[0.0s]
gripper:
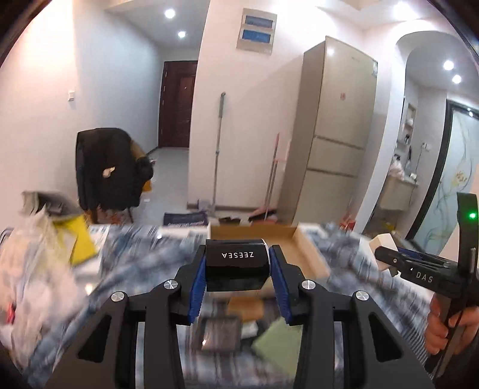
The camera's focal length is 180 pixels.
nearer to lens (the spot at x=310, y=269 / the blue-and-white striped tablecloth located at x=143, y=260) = The blue-and-white striped tablecloth located at x=143, y=260
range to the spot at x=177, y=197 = 7ft
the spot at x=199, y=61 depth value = 4ft
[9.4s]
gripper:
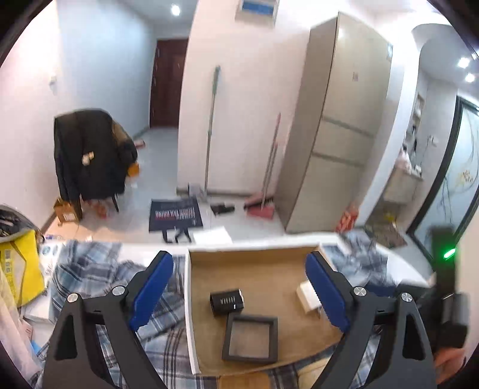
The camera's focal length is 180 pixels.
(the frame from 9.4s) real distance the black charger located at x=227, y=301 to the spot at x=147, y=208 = 5ft
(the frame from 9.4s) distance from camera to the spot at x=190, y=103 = 4ft
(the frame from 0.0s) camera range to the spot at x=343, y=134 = 4ft
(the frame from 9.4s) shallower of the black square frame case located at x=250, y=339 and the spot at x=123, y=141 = The black square frame case located at x=250, y=339
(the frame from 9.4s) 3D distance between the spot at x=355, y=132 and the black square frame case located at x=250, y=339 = 4ft
